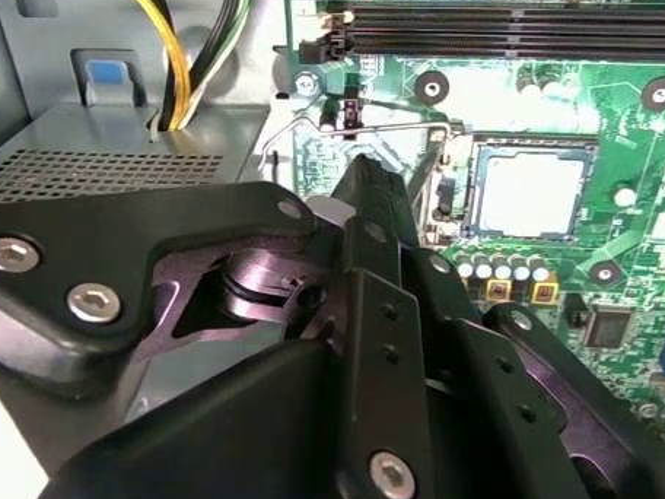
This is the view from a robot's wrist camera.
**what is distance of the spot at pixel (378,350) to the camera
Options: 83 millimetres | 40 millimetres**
83 millimetres

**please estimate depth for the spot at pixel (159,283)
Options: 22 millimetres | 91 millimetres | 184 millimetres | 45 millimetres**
91 millimetres

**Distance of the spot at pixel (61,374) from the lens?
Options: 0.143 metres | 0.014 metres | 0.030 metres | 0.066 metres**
0.066 metres

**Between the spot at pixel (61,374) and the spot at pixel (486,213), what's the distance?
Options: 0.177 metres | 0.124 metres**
0.177 metres

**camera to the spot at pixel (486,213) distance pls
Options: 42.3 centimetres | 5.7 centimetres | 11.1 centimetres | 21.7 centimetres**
21.7 centimetres

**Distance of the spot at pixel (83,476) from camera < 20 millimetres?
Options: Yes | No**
No

